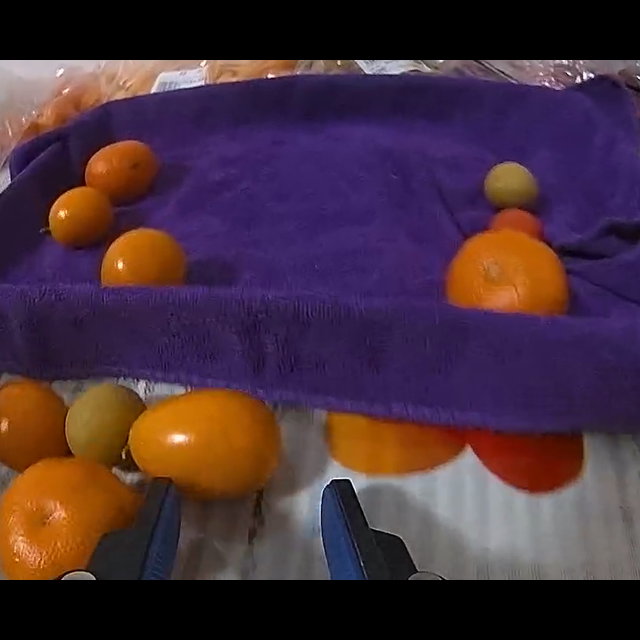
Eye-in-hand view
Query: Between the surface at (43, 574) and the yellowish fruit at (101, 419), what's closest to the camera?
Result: The surface at (43, 574)
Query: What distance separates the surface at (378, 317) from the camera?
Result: 0.13 meters
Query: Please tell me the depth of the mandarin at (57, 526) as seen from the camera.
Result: 0.09 meters
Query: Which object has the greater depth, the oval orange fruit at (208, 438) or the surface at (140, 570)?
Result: The oval orange fruit at (208, 438)
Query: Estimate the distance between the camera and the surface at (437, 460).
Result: 0.14 meters
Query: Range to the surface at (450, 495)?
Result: 0.13 meters
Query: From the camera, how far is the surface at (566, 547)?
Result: 0.11 meters
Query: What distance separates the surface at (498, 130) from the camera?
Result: 0.26 meters
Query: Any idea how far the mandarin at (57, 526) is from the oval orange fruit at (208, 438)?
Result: 0.04 meters
